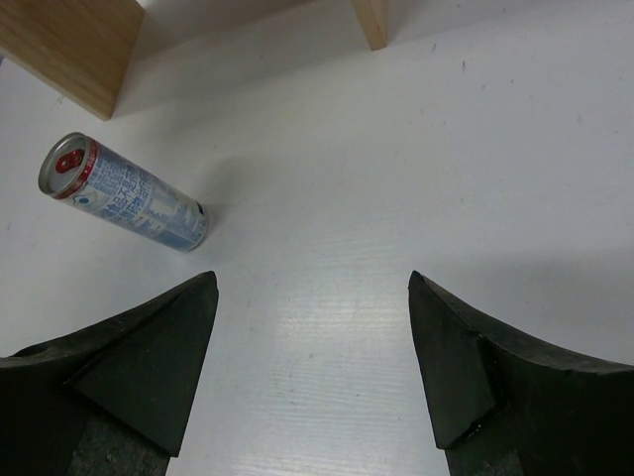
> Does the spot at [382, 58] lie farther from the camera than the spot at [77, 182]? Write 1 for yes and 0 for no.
1
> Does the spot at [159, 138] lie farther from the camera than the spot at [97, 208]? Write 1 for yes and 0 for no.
1
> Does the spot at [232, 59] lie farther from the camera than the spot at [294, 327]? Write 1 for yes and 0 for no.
1
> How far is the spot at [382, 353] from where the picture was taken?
0.273 m
